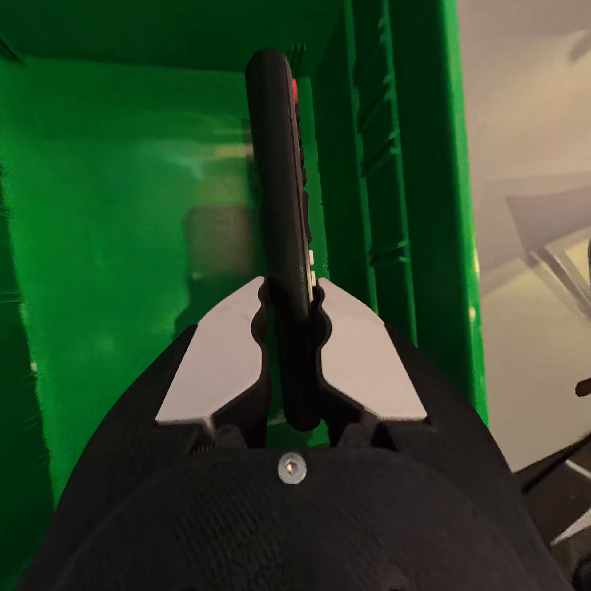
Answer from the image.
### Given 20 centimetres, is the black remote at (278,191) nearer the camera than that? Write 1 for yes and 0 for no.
1

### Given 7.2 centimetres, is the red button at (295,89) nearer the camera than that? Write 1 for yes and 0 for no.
0

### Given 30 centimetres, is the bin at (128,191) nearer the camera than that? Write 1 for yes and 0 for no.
1

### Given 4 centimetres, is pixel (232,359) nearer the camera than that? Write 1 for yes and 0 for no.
0

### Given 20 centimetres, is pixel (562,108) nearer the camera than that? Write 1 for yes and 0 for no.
0

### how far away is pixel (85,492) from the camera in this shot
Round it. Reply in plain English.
Pixel (85,492) appears at a camera distance of 0.05 metres.

